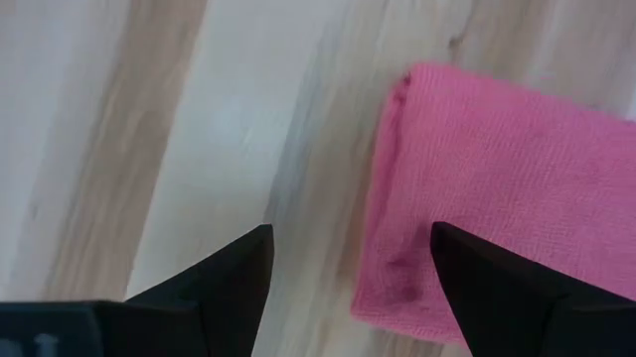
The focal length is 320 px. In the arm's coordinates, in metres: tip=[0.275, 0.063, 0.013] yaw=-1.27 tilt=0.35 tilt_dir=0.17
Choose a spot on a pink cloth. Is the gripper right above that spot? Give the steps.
Pink cloth: at (502, 162)
Where the gripper would land: (344, 229)
Error right in the image ~ 0.056 m
Error up in the image ~ 0.026 m
Image right, in the arm's axes = (cos(yaw), sin(yaw)) = (cos(-1.27), sin(-1.27)) = (0.296, -0.955)
Image up, in the arm's axes = (-sin(yaw), cos(yaw)) = (0.955, 0.296)
Move = error right * image right + error up * image up = 0.056 * (0.296, -0.955) + 0.026 * (0.955, 0.296) = (0.041, -0.046) m
Goal = tip + move = (0.275, 0.063) + (0.041, -0.046) = (0.316, 0.017) m
Length of the move = sqrt(0.041**2 + (-0.046)**2) = 0.062 m
Lined up (within 0.02 m)? 0.062 >= 0.02, so no
